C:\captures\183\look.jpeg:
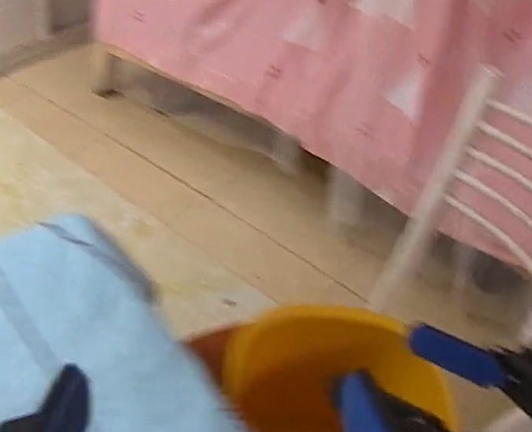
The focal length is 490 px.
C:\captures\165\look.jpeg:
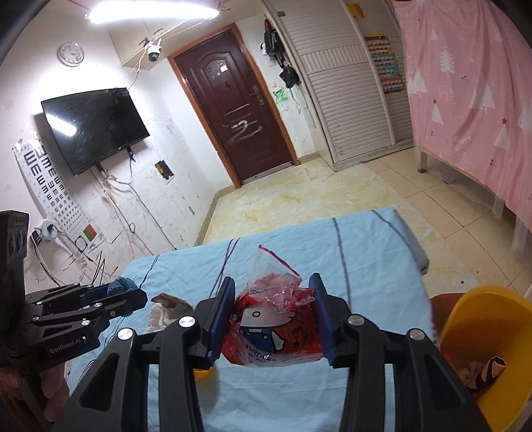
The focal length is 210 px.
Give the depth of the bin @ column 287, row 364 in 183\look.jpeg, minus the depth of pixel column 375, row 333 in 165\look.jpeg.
427 millimeters
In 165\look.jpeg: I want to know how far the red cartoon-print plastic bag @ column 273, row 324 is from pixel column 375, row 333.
44 millimeters
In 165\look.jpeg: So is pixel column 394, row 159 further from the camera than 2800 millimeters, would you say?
nope
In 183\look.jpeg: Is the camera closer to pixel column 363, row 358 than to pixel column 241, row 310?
yep
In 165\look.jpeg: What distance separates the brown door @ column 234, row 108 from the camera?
2296 millimeters
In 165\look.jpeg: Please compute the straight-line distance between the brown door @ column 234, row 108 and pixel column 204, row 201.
1179 millimeters
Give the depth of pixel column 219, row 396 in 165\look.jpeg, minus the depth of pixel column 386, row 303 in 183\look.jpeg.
-587 millimeters
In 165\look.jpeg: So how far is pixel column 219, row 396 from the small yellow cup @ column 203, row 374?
28 millimeters
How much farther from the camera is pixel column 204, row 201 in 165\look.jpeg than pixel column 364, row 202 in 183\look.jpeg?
911 millimeters
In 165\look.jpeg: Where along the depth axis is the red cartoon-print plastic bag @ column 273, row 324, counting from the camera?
84 millimeters
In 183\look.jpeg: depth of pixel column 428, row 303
1356 millimeters
